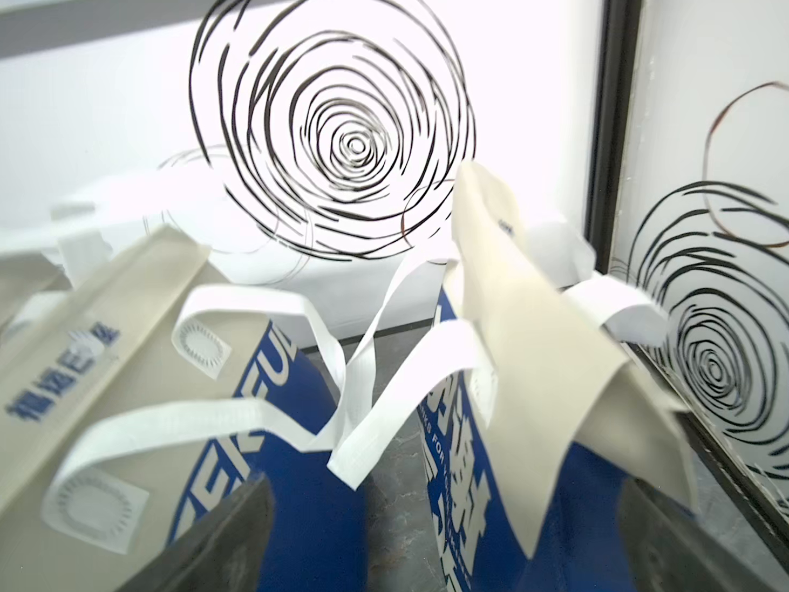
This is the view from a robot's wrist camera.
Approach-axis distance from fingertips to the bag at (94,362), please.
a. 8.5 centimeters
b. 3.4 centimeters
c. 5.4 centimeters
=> c
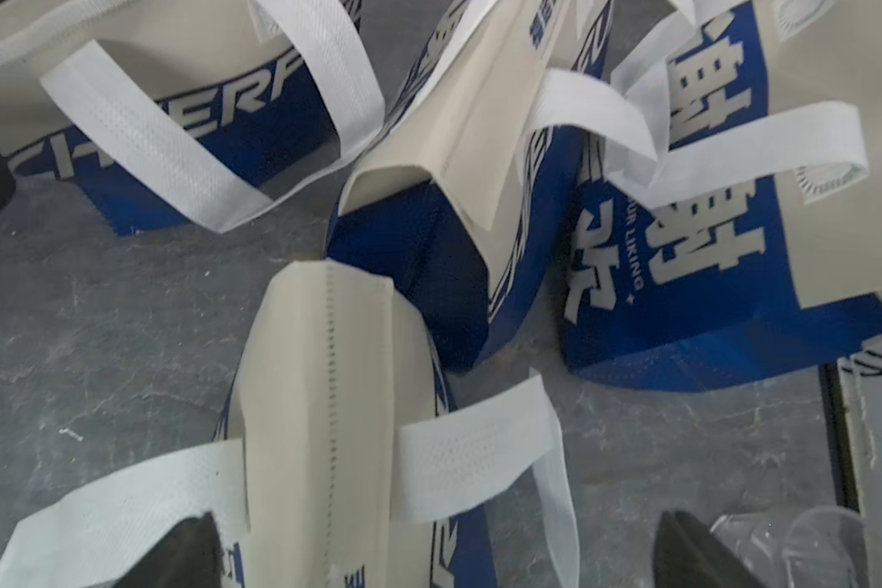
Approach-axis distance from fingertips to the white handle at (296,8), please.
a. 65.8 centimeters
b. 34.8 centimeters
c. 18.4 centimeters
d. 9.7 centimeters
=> c
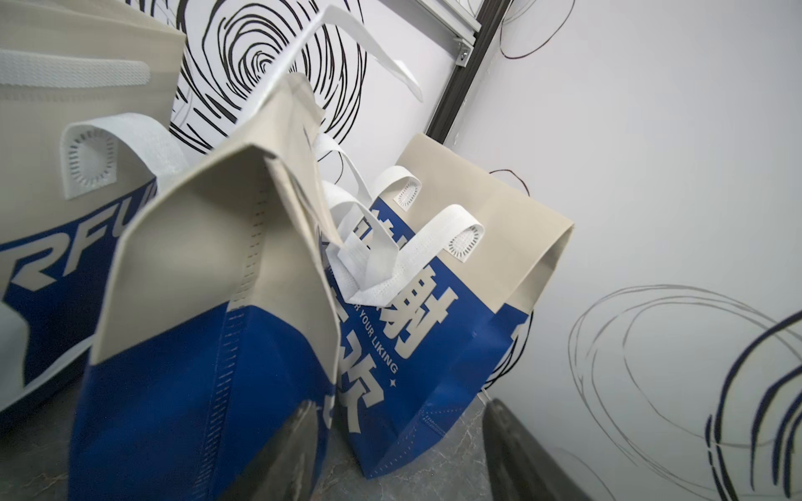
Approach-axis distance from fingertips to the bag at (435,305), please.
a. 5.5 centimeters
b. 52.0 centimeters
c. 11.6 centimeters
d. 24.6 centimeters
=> c
